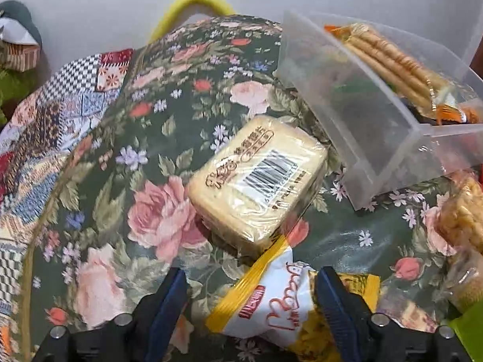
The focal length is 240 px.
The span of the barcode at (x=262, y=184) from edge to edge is 2 cm.
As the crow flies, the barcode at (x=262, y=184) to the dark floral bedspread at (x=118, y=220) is 10 cm.
